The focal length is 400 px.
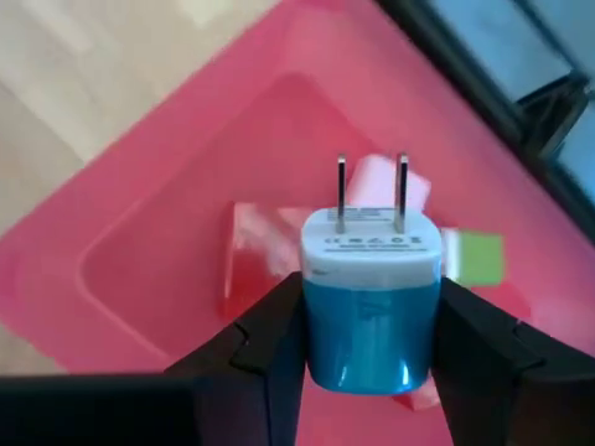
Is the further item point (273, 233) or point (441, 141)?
point (441, 141)

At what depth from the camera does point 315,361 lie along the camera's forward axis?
0.292ft

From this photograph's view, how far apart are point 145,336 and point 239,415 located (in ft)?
0.557

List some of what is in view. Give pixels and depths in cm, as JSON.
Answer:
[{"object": "plug adapter", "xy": [370, 291], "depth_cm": 8.1}]

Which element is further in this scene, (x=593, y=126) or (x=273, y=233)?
(x=593, y=126)

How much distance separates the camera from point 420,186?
21.8 cm

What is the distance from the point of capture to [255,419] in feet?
0.187

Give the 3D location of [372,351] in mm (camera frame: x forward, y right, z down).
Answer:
(83, 16, 27)

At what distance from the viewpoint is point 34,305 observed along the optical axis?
0.193 meters

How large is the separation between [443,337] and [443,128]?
198 millimetres

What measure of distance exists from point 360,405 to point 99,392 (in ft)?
0.709

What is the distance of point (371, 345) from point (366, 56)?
17.0 centimetres

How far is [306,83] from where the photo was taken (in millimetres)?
239

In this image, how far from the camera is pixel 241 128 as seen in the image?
226 millimetres

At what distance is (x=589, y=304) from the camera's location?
24.1 centimetres

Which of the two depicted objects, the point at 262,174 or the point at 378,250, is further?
the point at 262,174

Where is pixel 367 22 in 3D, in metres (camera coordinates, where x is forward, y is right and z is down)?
(0.186, 0.033, -0.094)

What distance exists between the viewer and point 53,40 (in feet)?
0.682
